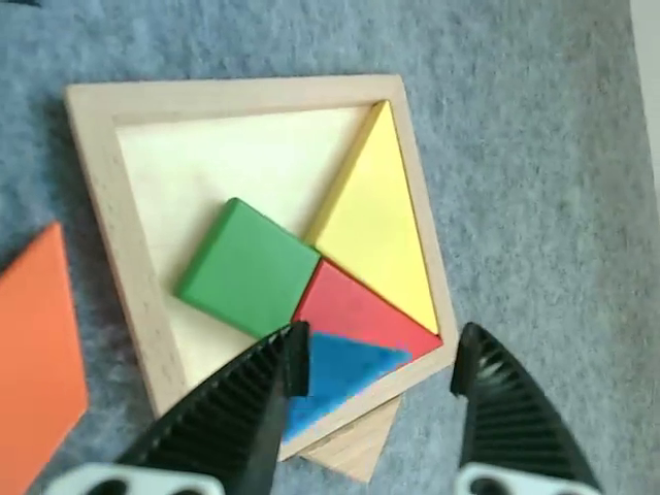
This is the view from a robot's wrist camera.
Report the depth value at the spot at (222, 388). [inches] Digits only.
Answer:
3.7
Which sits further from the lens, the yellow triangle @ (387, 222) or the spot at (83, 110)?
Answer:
yellow triangle @ (387, 222)
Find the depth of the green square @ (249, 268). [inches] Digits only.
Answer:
5.6
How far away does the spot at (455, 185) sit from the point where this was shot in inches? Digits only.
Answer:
8.5
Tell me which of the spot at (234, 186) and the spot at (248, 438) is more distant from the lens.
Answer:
spot at (234, 186)
